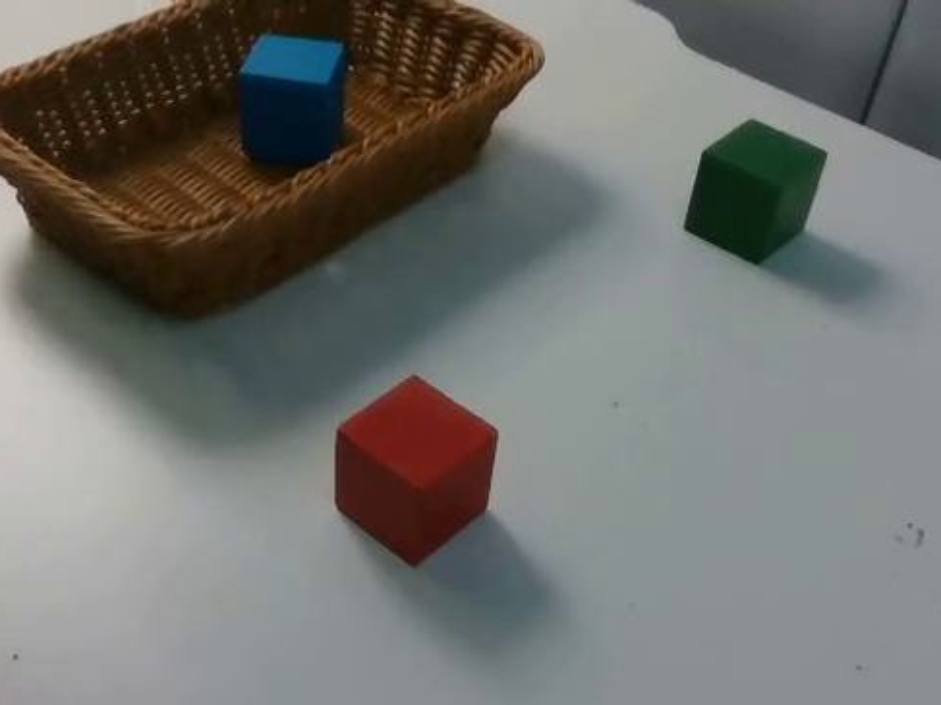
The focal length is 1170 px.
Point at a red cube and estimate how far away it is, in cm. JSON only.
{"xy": [414, 470], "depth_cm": 47.0}
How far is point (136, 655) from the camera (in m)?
0.466
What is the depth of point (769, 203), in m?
0.627
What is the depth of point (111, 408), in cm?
56.3
